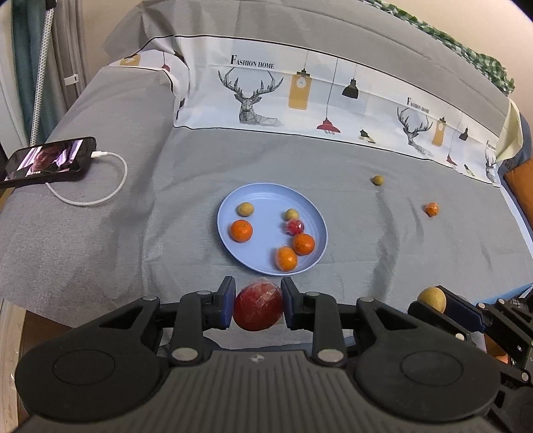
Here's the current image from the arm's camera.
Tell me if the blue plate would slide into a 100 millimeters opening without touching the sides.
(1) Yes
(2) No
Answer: 2
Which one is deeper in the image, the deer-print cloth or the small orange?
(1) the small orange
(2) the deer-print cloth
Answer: 2
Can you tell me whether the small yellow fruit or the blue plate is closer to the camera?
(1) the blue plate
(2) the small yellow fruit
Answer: 1
